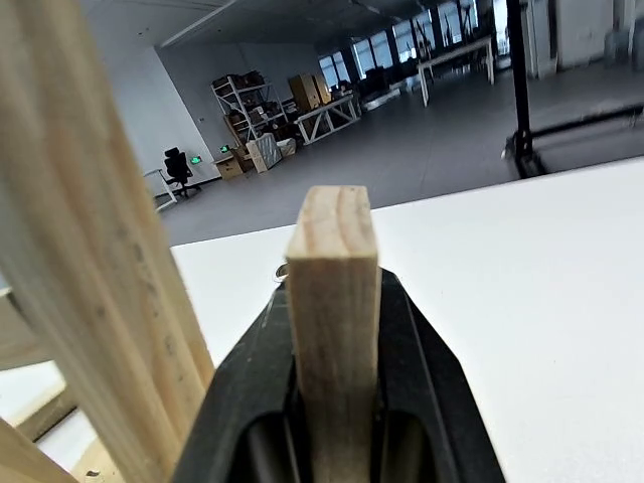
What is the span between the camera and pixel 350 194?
0.236ft

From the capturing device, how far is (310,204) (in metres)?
0.070

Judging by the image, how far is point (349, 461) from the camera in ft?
0.210

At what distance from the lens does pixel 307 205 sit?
0.070 m

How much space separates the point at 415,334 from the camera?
0.066 m

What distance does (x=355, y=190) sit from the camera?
0.245 ft

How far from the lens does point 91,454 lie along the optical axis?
0.641 feet

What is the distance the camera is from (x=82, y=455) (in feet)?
0.661

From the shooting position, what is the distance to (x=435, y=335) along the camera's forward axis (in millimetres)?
66
